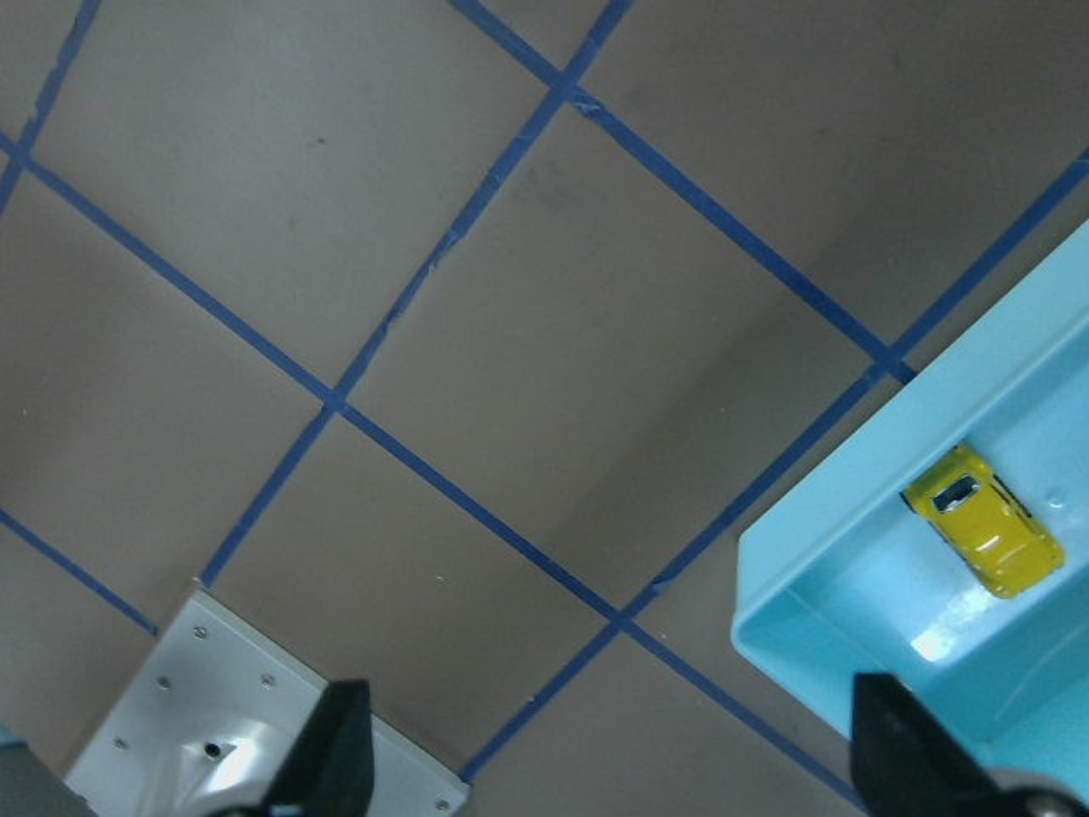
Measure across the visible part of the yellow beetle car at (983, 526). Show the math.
Actual size ≈ 4.3 cm
Endpoints: (956, 551), (1014, 499)
Size in pixels = √((1014 - 956)² + (551 - 499)²) = 78 px
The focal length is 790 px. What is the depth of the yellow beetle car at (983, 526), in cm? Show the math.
Depth = focal length · actual size / size in pixels = 790 · 4.3 / 78 = 43.6 cm
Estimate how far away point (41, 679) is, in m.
0.633
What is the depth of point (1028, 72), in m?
0.394
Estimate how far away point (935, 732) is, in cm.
12.1
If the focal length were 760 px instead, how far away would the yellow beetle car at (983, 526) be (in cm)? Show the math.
Depth = focal length · actual size / size in pixels = 760 · 4.3 / 78 = 41.9 cm
